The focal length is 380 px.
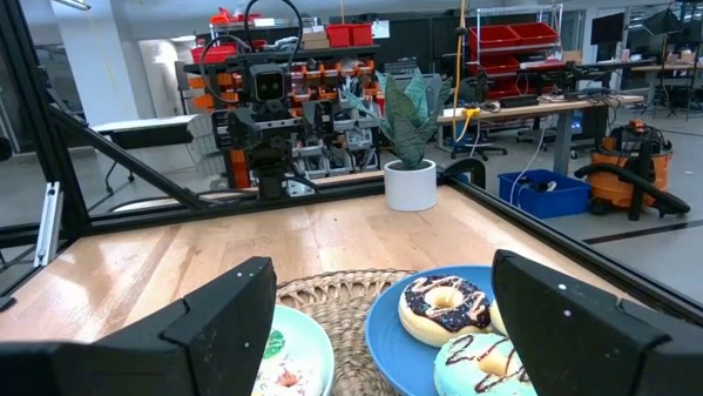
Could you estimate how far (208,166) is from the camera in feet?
9.182

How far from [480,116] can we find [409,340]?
86.20 inches

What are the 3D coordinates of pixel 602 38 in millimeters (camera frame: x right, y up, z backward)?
(2581, 1640, -3892)

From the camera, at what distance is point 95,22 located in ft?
13.634

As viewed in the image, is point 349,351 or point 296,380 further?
point 349,351

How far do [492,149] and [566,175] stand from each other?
0.903 meters

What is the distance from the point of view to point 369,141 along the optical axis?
236.6cm

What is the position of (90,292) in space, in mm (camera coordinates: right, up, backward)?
(-338, -122, -486)

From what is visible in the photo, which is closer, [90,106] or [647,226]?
[647,226]

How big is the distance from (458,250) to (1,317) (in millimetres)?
565

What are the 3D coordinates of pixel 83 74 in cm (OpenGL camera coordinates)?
(-300.6, 138.3, -422.3)

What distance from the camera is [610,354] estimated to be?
6.4 cm

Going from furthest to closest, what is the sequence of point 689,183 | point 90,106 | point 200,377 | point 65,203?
point 90,106 → point 689,183 → point 65,203 → point 200,377

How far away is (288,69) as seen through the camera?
0.585 m

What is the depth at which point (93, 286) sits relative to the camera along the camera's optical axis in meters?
0.499

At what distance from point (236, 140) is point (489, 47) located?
3503 millimetres

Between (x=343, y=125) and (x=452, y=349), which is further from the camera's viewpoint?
(x=343, y=125)

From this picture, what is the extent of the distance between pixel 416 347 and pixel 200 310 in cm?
28.7

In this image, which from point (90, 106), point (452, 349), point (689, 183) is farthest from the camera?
point (90, 106)

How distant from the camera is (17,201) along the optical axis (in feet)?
9.883

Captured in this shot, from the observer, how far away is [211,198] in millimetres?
785

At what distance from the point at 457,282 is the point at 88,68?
5.150 m

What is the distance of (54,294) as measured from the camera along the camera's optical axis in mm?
487
